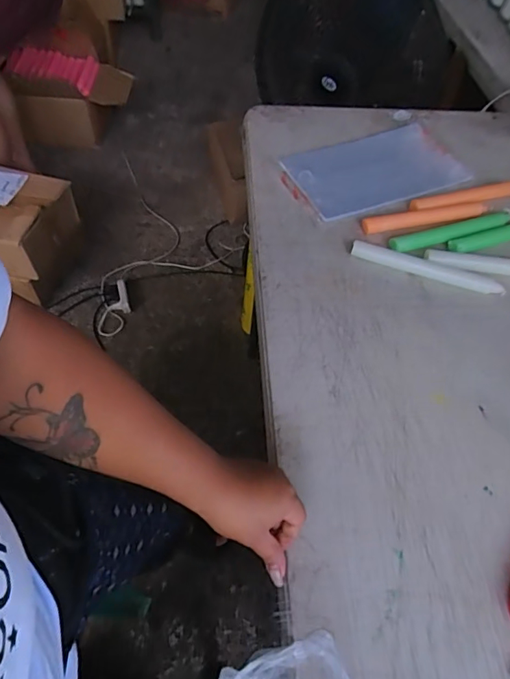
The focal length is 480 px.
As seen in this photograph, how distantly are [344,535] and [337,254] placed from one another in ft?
1.211

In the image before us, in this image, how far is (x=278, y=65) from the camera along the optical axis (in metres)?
1.187

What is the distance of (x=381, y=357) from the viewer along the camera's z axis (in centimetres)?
57.5

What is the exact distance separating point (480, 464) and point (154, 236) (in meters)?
1.454

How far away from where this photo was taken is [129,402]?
34.5cm

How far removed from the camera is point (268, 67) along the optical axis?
49.20 inches

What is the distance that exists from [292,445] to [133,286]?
121.6cm

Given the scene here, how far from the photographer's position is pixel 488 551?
18.08 inches

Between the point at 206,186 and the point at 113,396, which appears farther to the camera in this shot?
the point at 206,186

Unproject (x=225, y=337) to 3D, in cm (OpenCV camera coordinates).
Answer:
(-9.1, -0.7, 147.5)

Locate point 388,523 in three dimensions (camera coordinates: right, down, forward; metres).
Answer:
(0.130, 0.179, 0.466)

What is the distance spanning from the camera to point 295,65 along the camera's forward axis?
1.065 meters

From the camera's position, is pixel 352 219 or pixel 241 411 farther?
pixel 241 411

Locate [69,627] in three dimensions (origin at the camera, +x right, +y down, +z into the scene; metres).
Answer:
(-0.122, 0.189, 0.315)

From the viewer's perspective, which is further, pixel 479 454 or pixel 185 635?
pixel 185 635

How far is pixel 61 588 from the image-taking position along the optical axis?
1.045 ft

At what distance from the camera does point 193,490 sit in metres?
0.379

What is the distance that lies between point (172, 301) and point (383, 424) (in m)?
1.149

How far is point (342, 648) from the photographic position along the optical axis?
40.5cm

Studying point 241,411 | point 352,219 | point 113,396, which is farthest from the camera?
point 241,411

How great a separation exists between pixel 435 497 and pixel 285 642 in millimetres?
197

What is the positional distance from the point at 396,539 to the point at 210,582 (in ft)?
2.546

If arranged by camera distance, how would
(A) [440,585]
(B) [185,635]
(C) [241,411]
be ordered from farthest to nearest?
(C) [241,411] → (B) [185,635] → (A) [440,585]
